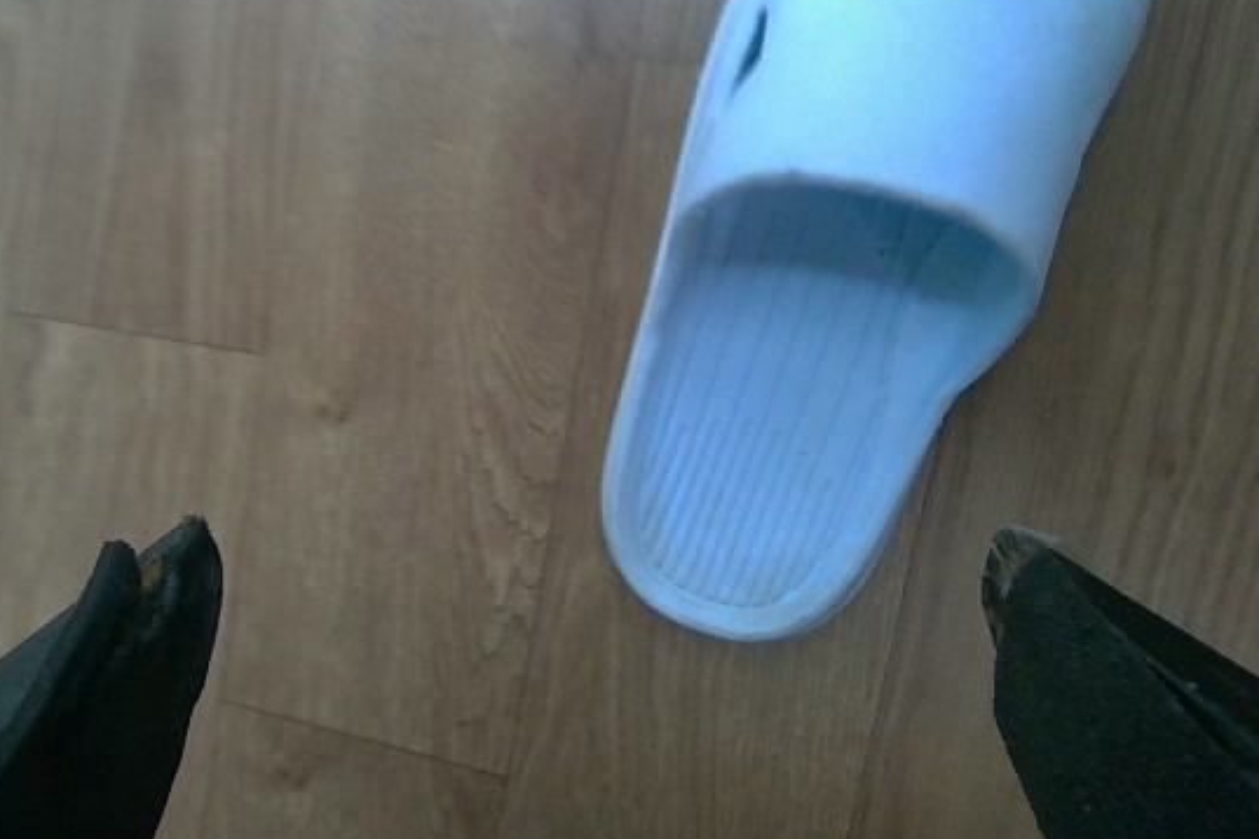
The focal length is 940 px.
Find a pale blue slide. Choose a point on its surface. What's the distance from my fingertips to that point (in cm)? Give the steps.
Where the fingertips would meet: pixel (590, 549), depth ≈ 10.2 cm
Pale blue slide: pixel (798, 364), depth ≈ 26.2 cm
Forward = object depth - fingertip depth = 26.2 - 10.2 = 16.0 cm
Right of the fingertips ≈ 7.2 cm
Down from the fingertips ≈ -1.8 cm
Total distance = √(forward² + right² + down²) = √(16.0² + 7.2² + (-1.8)²) = 17.6 cm
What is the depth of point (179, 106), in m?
0.316
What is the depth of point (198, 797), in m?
0.328
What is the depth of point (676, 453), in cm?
27.2
